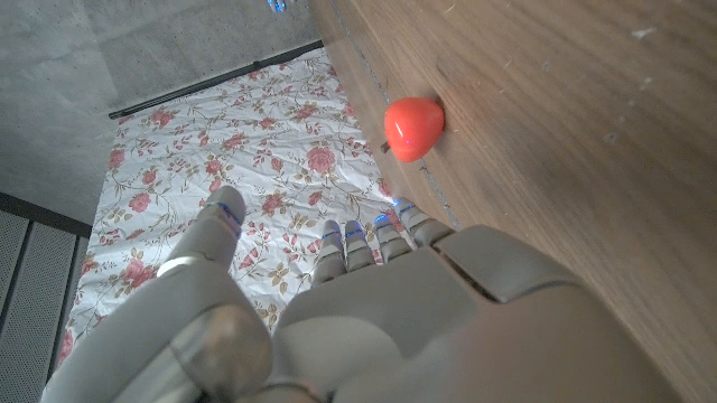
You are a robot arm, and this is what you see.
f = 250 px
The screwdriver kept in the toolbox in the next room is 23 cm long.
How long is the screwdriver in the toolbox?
23 cm
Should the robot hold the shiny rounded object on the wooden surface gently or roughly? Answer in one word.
Gently
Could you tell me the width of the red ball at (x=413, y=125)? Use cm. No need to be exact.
Around 6 centimetres
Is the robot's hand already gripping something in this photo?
No, the hand is open and empty.
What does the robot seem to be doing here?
It seems to be reaching out to pick up the shiny red fruit-like object from the wooden surface.
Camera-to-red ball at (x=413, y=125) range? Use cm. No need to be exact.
Around 24 centimetres
